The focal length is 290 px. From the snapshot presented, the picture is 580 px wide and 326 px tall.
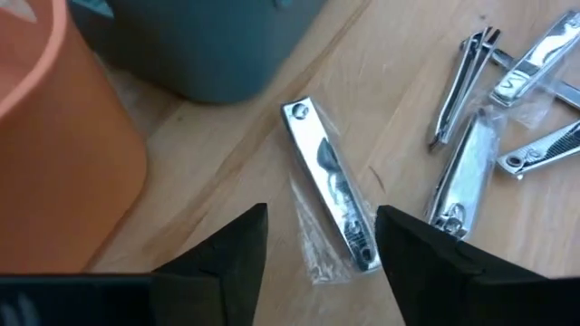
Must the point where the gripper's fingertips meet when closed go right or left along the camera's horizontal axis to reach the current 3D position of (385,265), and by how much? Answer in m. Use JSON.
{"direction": "right", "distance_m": 0.020}

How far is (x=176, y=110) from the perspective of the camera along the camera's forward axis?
0.149 meters

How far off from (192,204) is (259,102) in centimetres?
6.1

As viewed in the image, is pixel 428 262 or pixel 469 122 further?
pixel 469 122

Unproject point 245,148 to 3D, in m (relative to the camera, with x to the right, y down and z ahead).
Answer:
(-0.022, -0.007, 0.141)

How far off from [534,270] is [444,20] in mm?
143

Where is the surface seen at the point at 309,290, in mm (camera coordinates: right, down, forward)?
(7, 50, 117)

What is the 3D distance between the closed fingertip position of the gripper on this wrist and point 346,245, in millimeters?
21

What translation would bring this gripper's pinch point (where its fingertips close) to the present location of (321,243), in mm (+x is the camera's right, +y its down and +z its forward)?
(2, 15, 15)

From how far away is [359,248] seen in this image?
118 millimetres

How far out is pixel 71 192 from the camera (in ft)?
0.268

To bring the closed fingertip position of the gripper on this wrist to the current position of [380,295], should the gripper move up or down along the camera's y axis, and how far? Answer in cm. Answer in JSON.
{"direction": "down", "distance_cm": 3.4}

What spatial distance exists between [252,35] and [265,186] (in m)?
0.063

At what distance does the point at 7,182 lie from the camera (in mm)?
62

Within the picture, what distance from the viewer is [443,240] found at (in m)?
0.072

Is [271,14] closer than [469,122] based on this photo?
Yes

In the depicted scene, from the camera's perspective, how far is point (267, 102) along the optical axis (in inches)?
5.96

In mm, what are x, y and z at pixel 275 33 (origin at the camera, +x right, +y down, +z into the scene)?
(-7, -53, 117)

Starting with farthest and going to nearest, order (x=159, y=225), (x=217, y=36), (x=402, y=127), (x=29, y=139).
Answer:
(x=402, y=127) → (x=159, y=225) → (x=217, y=36) → (x=29, y=139)

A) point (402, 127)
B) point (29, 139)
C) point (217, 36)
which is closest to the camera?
point (29, 139)

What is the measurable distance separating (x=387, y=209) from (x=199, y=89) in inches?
3.68

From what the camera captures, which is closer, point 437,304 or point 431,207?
point 437,304

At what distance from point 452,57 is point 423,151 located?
0.065 metres

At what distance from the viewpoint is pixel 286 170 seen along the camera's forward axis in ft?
0.448

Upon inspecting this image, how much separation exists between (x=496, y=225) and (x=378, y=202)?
2.05 inches

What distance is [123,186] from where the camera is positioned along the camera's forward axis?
0.358ft

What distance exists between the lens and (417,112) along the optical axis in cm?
15.0
